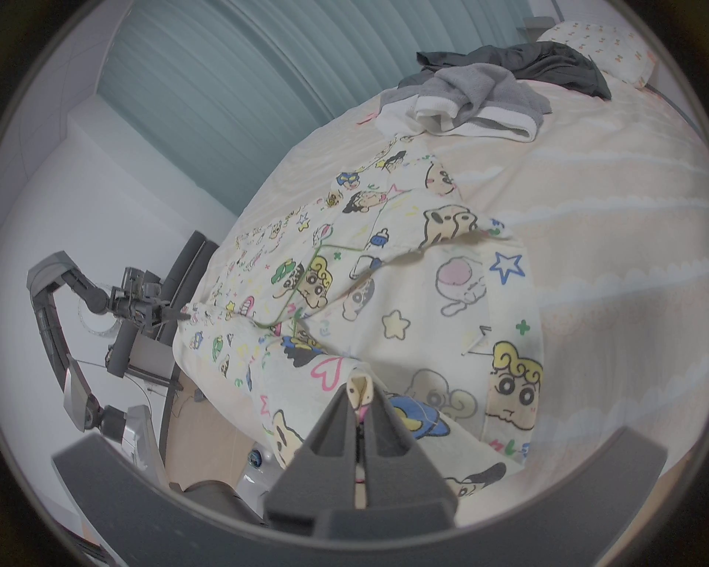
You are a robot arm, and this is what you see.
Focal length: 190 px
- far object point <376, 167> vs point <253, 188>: point <253, 188>
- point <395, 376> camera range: 4.6 in
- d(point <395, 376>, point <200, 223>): 98.2 in
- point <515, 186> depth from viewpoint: 5.2 in
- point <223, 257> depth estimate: 22.6 in
